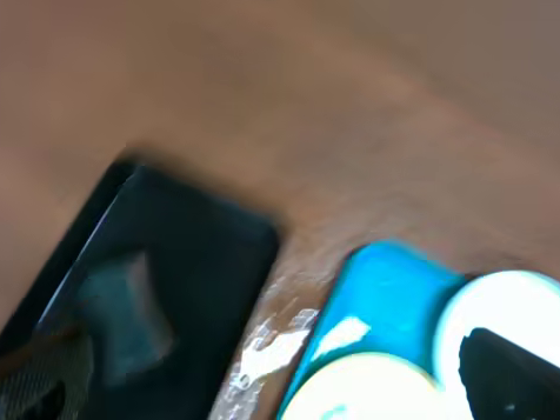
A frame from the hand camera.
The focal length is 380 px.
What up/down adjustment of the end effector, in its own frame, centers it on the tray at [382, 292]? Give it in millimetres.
down by 192
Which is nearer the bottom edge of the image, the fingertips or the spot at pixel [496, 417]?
the spot at pixel [496, 417]
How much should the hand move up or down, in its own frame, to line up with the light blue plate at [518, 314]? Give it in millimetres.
down by 223
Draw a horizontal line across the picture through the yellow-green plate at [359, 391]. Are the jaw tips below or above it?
above
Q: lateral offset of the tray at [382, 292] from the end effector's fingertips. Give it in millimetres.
right by 115
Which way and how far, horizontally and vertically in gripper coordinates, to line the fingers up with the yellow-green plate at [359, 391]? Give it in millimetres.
right by 82, then down by 258
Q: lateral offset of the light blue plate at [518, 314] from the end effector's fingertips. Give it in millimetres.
right by 272
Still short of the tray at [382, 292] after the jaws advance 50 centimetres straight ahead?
no
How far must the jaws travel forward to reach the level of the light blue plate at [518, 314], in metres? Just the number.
0.261
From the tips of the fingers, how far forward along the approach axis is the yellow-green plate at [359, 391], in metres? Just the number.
0.190
